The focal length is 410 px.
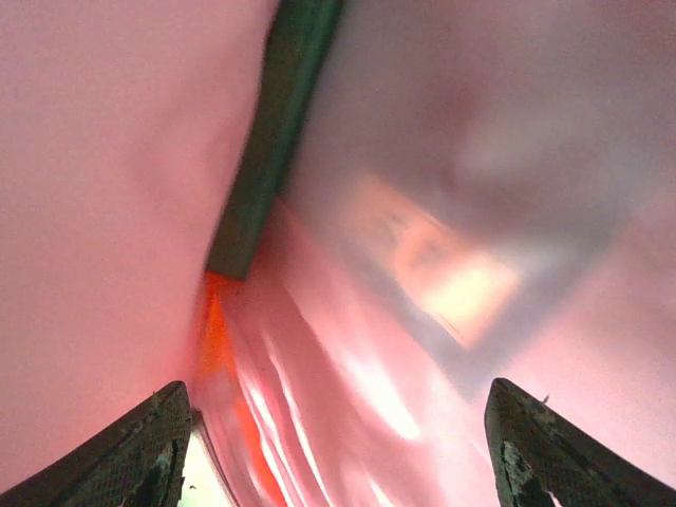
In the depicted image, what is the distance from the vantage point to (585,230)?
122mm

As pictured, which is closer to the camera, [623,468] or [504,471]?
[623,468]

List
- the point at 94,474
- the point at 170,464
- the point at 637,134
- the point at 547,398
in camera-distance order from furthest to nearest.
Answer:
the point at 547,398, the point at 637,134, the point at 170,464, the point at 94,474

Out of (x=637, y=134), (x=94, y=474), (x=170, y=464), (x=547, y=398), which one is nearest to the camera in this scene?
(x=94, y=474)

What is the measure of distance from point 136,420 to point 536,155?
0.13 metres

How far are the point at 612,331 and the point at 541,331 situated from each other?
20mm

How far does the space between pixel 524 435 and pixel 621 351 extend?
0.207ft

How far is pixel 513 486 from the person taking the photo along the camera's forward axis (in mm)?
85

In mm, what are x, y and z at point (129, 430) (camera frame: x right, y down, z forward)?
(-35, 30, 68)

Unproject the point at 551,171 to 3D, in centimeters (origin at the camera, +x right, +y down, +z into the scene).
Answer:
(6.5, -2.5, 12.6)

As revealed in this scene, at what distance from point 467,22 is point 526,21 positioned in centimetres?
2.1

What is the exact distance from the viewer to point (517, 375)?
14.2 centimetres

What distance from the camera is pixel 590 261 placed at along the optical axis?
0.401ft

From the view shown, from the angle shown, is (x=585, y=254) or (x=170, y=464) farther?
(x=585, y=254)

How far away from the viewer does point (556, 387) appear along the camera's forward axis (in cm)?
13.2

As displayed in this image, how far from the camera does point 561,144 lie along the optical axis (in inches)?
4.84

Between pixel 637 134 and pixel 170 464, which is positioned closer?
pixel 170 464

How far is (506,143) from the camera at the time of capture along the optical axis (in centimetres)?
13.4

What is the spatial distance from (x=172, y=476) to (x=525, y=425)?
0.232 feet

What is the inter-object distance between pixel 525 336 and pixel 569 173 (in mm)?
55

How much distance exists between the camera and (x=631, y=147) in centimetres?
11.1

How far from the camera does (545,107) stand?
0.12 m

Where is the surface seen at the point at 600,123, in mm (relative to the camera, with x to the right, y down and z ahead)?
(74, -37, 115)
